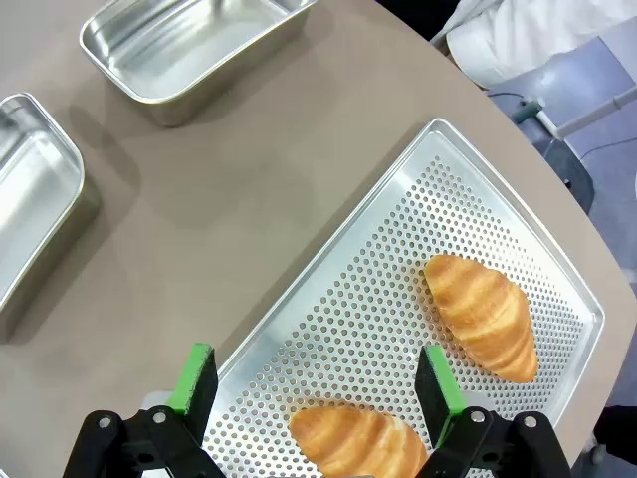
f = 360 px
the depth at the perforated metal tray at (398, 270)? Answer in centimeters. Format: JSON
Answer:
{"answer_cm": 28.2}
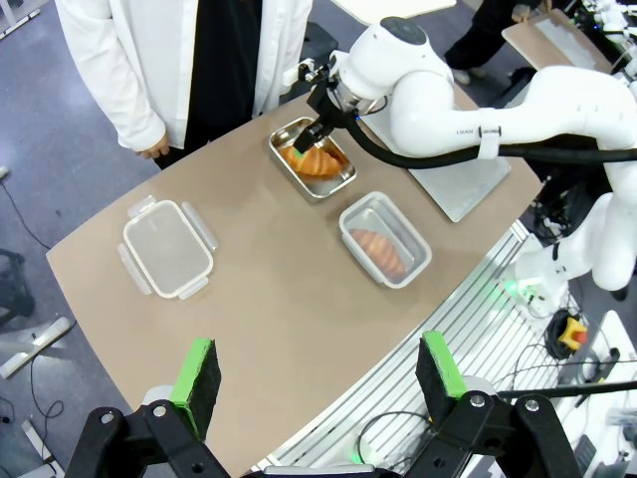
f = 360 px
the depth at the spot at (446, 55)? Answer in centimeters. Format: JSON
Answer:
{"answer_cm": 230.1}
